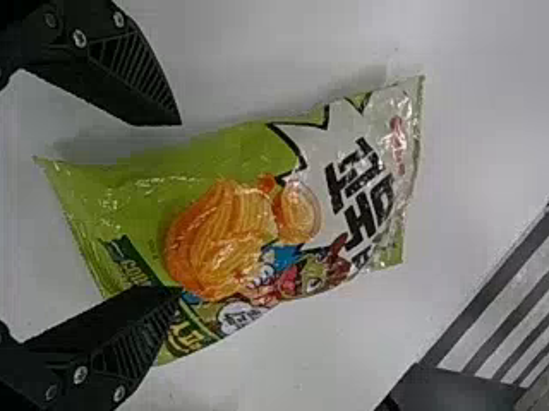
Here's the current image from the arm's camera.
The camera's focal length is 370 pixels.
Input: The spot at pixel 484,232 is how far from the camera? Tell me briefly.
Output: In this image, the depth of the spot at pixel 484,232 is roughly 45.5 cm.
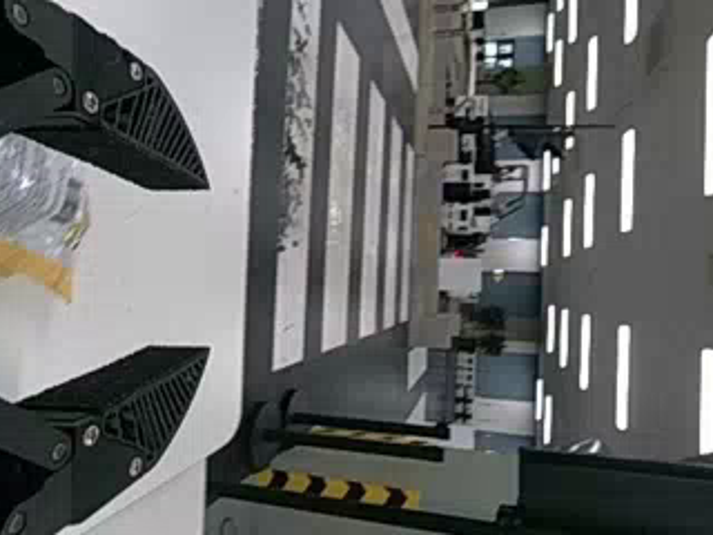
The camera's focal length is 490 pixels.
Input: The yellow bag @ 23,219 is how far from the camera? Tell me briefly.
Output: In this image, the depth of the yellow bag @ 23,219 is roughly 29.3 cm.
